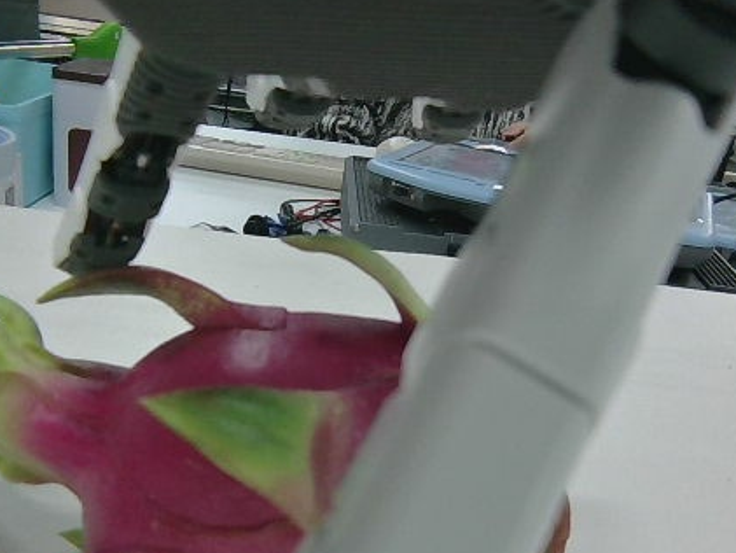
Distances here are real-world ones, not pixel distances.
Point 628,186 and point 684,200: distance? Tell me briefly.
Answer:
roughly 6mm
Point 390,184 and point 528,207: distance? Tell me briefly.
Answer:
roughly 600mm
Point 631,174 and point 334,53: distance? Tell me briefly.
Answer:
roughly 41mm
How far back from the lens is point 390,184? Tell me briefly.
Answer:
I'd say 665mm.
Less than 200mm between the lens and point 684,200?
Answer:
yes
